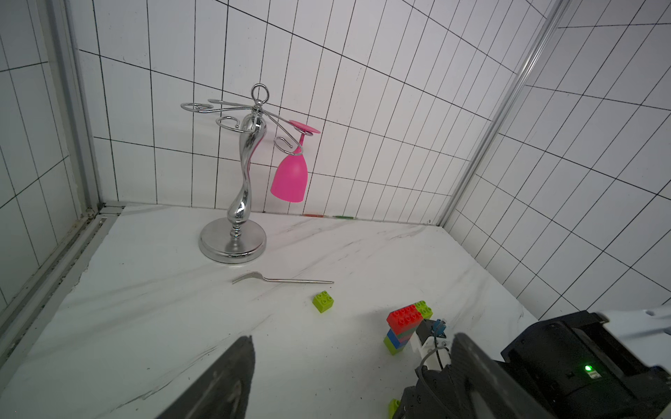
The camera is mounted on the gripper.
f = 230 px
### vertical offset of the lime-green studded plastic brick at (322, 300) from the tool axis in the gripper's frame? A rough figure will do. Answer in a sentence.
You'd move 11 in down.

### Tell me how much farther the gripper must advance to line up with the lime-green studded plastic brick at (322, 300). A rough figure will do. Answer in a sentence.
That'd be 12 in.

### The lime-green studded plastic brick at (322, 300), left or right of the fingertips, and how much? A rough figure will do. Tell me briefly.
Estimate: 2 in to the left.

